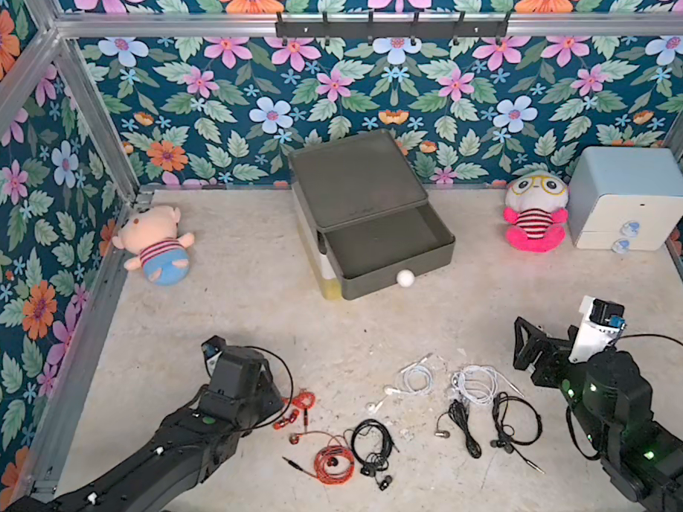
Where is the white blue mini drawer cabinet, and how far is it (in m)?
(620, 199), 1.008 m
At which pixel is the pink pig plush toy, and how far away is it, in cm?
(149, 232), 105.7 cm
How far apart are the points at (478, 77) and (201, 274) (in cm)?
66.9
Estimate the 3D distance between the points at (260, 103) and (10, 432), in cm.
71.9
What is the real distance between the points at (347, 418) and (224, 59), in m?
0.685
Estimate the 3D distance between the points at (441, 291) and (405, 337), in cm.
12.6
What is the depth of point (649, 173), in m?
1.037
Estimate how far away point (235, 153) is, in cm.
119.3
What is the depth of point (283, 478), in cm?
84.5
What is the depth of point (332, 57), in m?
1.023
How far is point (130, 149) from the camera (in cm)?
119.2
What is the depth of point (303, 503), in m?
0.824
